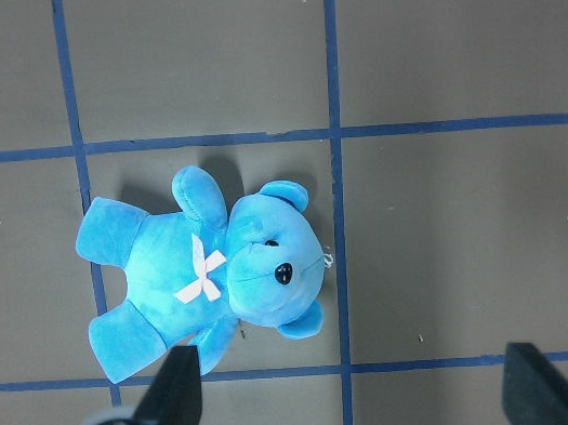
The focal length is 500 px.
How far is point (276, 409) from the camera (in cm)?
50.0
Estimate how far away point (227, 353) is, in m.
0.491
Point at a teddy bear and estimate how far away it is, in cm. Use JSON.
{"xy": [203, 271], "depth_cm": 41.6}
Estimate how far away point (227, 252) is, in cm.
42.0
